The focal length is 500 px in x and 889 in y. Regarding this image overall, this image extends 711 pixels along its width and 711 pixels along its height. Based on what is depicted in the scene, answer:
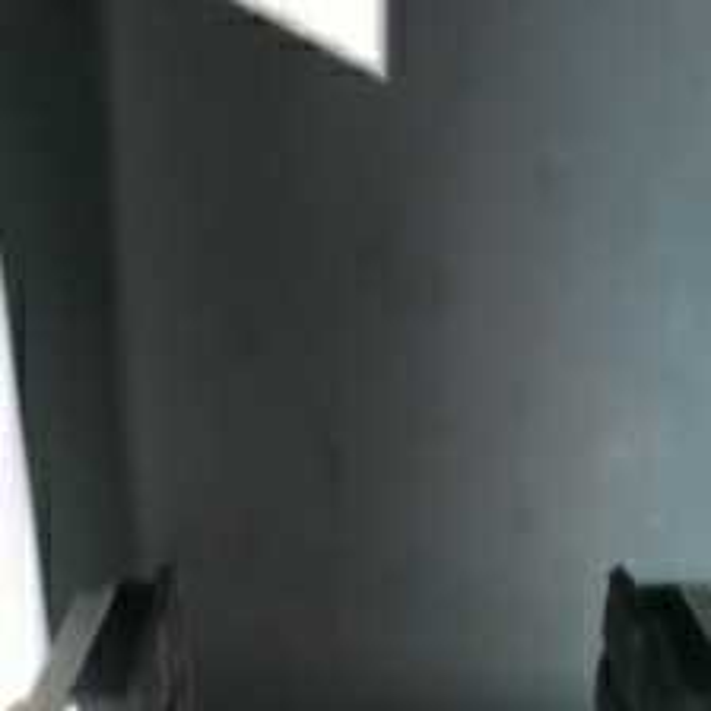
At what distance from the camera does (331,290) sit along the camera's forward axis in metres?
0.14

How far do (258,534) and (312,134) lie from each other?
0.07m

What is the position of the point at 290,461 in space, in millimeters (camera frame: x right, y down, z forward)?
(-22, 20, 155)

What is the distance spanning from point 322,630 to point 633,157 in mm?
124

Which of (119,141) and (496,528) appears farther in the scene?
(496,528)

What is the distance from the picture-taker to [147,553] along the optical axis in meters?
0.16

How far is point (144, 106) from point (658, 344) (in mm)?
146

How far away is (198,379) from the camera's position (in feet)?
0.49

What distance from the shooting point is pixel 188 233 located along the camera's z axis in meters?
0.14

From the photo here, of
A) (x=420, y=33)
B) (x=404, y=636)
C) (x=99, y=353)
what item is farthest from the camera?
(x=404, y=636)

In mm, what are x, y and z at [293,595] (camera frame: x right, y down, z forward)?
(-22, 46, 168)

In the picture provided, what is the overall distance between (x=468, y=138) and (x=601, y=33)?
0.04 metres

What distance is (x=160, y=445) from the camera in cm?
15.5

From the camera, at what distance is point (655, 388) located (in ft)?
0.49

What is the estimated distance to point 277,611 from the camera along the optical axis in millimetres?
169

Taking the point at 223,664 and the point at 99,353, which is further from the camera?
the point at 223,664

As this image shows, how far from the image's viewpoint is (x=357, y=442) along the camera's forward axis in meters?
0.15

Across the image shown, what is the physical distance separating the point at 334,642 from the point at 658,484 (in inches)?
4.23

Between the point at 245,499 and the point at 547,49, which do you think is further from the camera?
the point at 245,499

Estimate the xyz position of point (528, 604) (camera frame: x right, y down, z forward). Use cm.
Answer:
(5.5, 4.7, 16.6)

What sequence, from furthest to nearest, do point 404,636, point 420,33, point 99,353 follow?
point 404,636, point 99,353, point 420,33

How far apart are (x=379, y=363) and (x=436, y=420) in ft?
0.07

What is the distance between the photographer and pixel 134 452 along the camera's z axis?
155 mm
